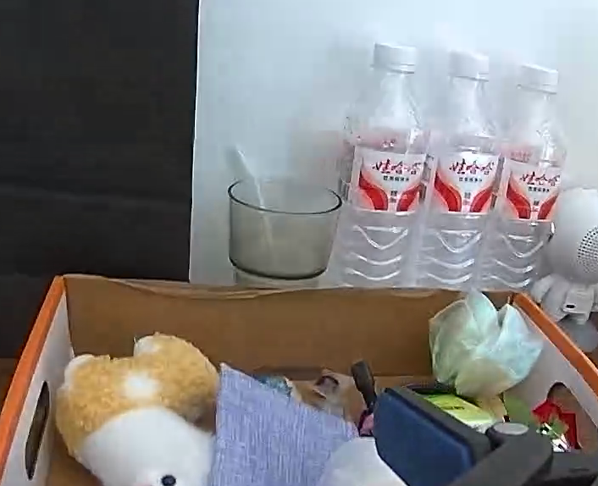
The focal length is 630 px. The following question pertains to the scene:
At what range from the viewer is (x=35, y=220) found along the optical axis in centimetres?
38.3

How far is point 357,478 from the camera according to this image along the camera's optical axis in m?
0.284

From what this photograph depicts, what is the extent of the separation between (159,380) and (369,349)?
0.167 m

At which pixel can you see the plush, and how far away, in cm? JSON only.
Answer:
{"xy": [144, 433], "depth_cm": 29.2}

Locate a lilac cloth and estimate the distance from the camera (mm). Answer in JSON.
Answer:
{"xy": [262, 455], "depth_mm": 305}

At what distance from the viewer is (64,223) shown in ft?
1.267

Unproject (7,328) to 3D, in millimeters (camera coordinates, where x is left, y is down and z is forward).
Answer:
(200, 60, 403)

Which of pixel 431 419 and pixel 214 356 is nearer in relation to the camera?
pixel 431 419

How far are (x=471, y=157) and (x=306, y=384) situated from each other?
0.686ft

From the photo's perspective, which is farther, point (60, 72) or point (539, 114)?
point (539, 114)

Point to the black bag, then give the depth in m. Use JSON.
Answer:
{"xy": [18, 95], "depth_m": 0.354}

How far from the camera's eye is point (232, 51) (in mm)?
467

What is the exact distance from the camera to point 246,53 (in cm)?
47.0

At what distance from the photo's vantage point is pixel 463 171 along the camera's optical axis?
0.471 meters

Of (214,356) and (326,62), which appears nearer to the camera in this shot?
(214,356)

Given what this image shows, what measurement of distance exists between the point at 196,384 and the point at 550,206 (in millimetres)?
323

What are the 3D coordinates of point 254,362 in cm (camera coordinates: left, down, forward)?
(2.9, 8.1, 42.7)

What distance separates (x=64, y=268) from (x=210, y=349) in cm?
11.1

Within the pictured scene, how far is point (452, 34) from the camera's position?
0.485 metres

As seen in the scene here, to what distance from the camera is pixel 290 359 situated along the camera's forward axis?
43.1 cm
